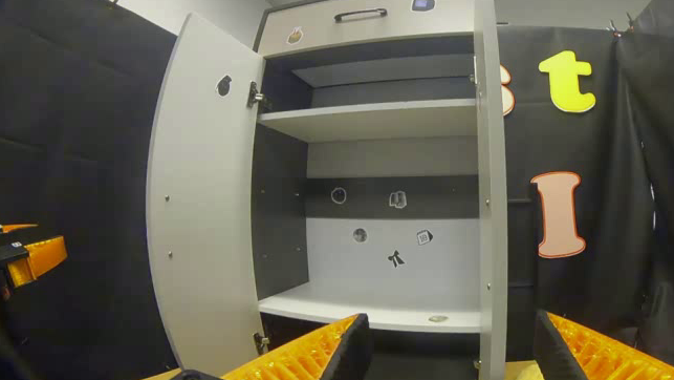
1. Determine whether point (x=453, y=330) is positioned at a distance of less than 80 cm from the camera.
Yes.
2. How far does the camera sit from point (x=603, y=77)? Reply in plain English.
Around 78.9 cm.
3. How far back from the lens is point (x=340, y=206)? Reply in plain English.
Depth: 83.4 cm.
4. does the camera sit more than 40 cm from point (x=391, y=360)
Yes.
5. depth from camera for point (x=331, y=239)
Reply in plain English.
It's 83.8 cm away.
